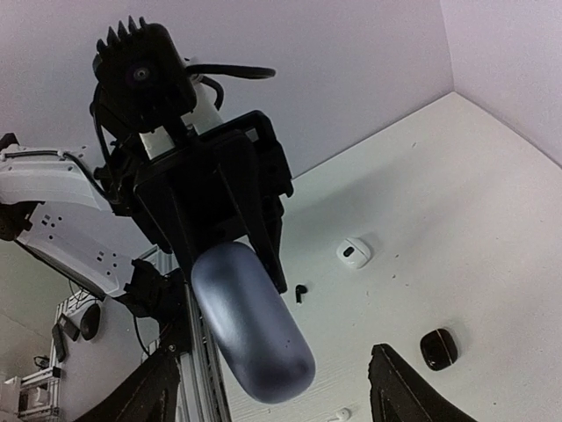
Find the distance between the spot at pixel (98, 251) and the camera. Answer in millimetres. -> 421
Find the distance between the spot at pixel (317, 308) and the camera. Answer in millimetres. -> 459
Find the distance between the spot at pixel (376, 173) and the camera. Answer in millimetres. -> 570
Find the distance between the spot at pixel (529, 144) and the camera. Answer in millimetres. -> 431
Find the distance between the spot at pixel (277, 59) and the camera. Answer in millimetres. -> 489
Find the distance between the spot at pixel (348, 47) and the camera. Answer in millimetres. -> 501
